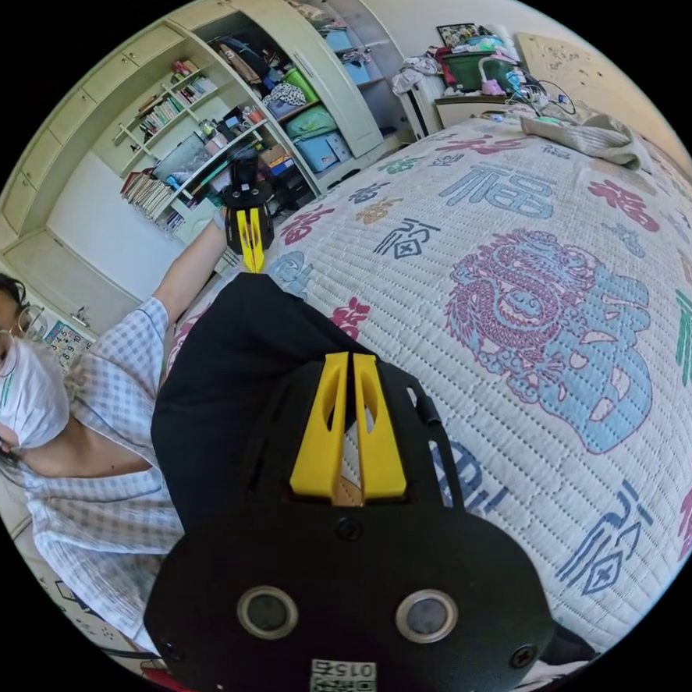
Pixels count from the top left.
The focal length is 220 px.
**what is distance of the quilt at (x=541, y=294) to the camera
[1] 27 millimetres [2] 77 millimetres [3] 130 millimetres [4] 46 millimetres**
[3]

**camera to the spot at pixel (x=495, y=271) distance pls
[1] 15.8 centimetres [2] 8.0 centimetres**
[1]

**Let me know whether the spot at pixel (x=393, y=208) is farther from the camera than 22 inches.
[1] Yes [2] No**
[2]

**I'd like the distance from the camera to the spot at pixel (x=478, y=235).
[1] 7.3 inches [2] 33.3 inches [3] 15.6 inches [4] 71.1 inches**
[1]

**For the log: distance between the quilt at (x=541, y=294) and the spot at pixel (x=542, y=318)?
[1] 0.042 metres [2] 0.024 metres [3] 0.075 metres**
[2]

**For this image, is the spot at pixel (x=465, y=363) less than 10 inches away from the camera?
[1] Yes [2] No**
[1]

